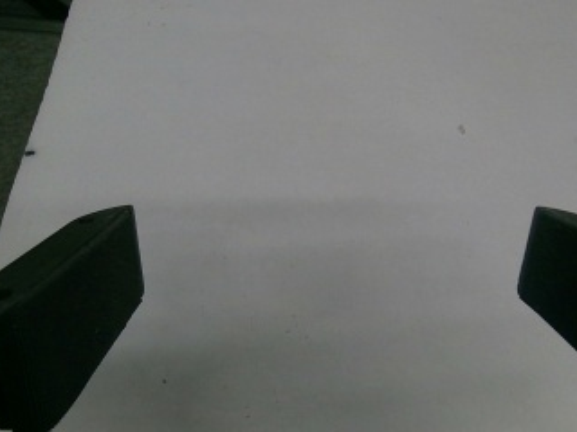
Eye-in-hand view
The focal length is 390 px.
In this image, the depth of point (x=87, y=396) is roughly 111 mm.
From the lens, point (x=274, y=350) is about 124 mm away.
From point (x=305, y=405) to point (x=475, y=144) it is 139 mm.
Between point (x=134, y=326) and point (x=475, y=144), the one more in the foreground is point (x=134, y=326).
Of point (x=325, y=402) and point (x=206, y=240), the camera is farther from point (x=206, y=240).
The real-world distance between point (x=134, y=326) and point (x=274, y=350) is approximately 44 mm.
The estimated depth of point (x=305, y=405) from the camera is 117 mm.
